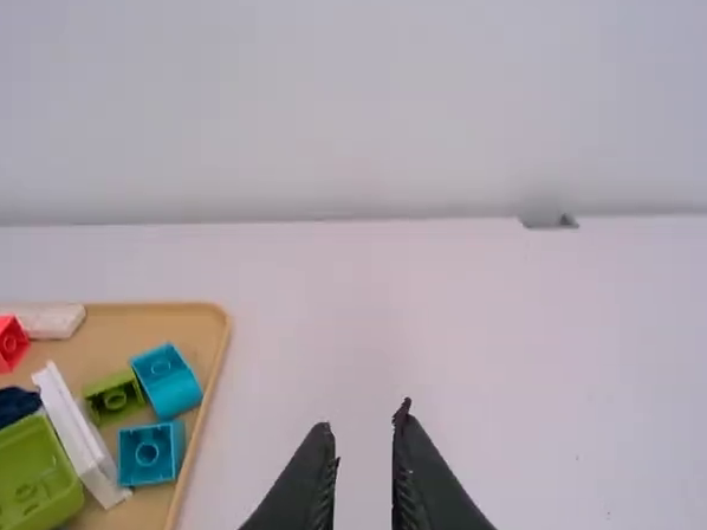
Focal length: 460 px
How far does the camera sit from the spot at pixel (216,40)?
48 centimeters
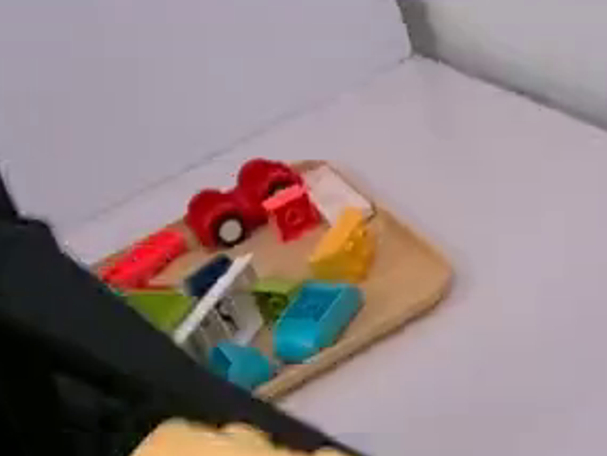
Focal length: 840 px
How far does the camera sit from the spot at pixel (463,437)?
42 centimeters
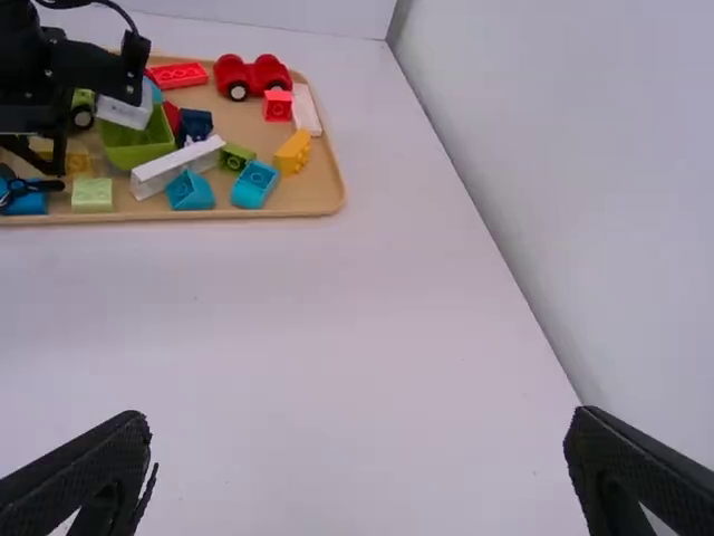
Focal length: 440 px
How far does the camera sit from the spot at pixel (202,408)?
34 centimeters
